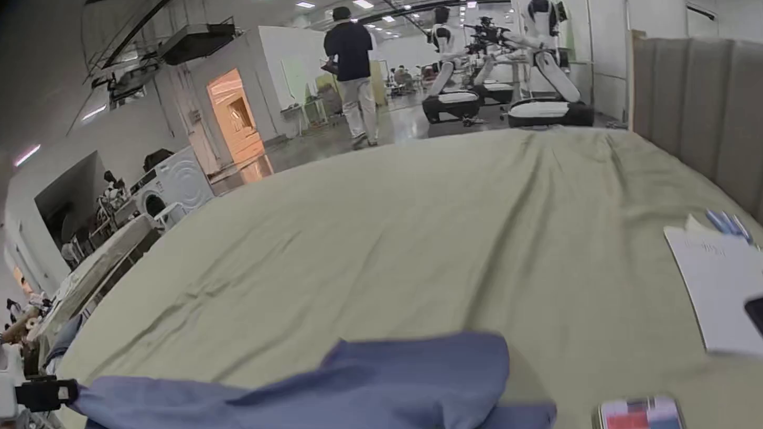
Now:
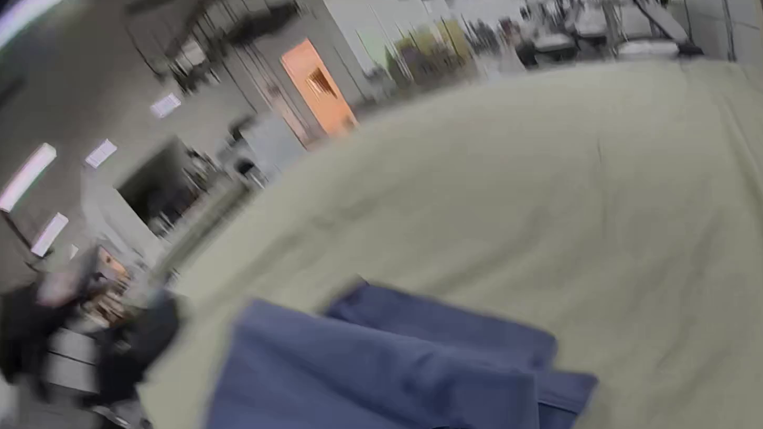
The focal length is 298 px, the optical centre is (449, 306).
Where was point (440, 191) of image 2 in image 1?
[263, 278]
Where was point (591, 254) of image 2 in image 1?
[317, 336]
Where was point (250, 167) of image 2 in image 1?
[157, 203]
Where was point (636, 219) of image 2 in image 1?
[357, 309]
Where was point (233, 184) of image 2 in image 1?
[140, 220]
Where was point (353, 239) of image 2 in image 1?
[207, 311]
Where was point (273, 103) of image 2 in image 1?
[192, 132]
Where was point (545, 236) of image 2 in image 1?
[300, 321]
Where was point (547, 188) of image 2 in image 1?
[320, 281]
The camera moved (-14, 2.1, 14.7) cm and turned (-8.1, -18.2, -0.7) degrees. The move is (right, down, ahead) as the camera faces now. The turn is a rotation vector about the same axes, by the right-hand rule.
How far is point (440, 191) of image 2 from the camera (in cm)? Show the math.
Match in image 1: (263, 278)
Lens distortion: too large to triangulate
Depth ~ 32.7 cm
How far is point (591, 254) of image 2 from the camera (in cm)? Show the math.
Match in image 1: (317, 336)
Lens distortion: too large to triangulate
Depth ~ 19.0 cm
